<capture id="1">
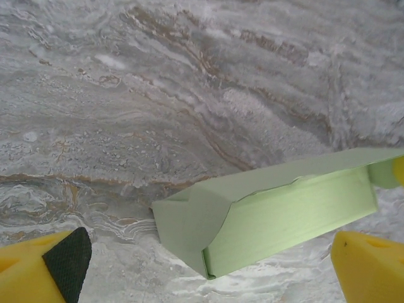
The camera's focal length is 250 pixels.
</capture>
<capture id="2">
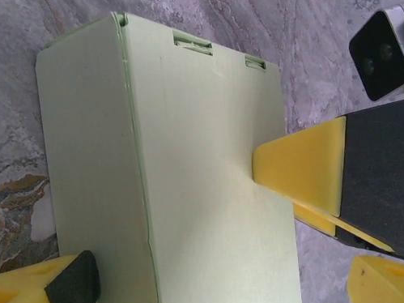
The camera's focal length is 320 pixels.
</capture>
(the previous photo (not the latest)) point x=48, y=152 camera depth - 22.0 cm.
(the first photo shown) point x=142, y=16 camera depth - 31.4 cm.
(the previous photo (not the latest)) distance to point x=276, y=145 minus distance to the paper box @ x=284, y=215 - 15.2 cm.
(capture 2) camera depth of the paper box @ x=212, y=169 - 10.7 cm.
